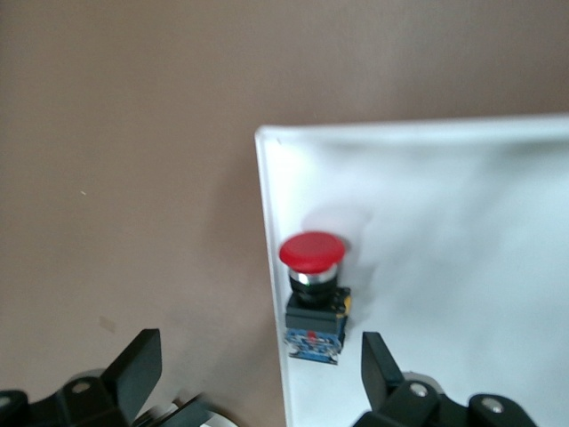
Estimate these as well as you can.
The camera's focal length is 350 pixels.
Distance from the end of the fingers to the button at (314, 294), please. Answer in cm. Approx. 5 cm
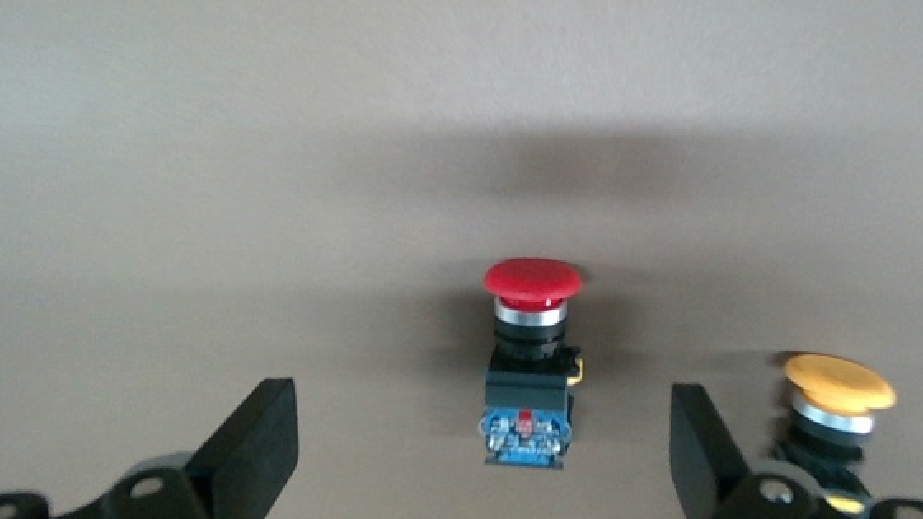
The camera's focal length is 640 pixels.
Distance from the end of the fingers to the orange-capped button at (833, 396), please. Answer in cm. Approx. 15 cm
